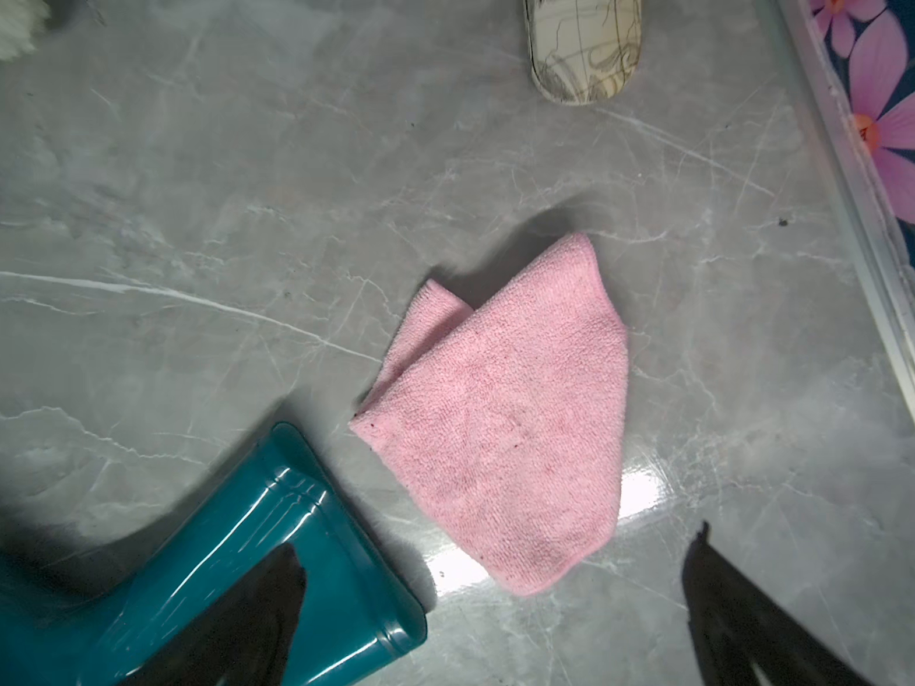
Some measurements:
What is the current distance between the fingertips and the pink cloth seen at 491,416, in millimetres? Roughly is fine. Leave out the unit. 134
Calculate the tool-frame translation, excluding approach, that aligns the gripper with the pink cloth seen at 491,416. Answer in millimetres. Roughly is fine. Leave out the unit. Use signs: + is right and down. 7, 51
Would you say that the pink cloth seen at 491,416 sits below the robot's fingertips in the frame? no
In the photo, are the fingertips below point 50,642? no
